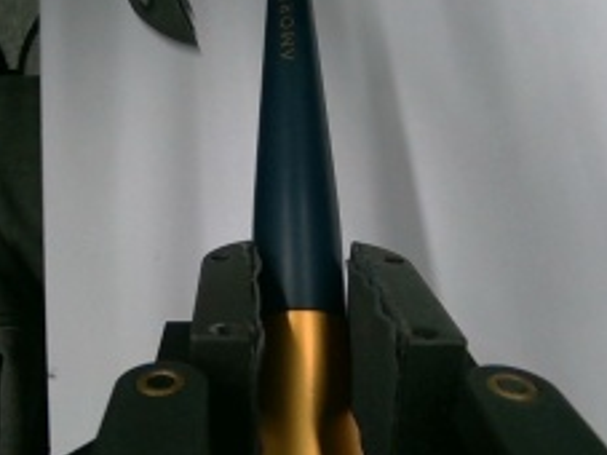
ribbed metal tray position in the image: not in this picture
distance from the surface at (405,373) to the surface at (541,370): 0.155 metres
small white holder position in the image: no small white holder visible
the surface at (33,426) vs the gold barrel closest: the gold barrel
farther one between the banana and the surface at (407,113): not found
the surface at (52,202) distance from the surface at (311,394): 0.180 metres
